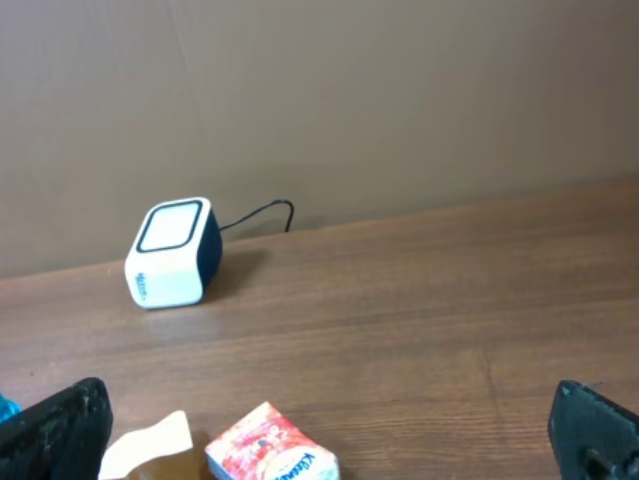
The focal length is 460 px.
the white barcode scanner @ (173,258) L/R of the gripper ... left
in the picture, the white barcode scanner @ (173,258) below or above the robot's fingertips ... above
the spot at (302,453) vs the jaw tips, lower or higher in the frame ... lower
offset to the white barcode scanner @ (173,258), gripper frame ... left 17.5 cm, down 16.2 cm and forward 37.4 cm
